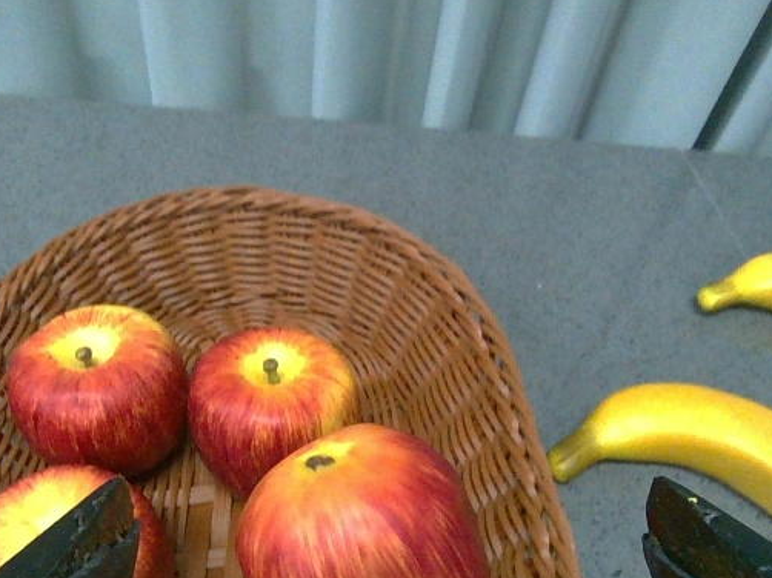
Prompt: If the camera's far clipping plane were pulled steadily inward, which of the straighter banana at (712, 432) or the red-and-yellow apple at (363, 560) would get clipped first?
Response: The straighter banana.

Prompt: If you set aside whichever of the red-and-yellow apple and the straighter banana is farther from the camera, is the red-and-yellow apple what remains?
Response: Yes.

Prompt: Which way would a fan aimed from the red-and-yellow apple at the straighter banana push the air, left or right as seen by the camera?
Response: Right.

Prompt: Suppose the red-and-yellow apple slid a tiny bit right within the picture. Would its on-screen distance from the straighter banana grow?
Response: No.

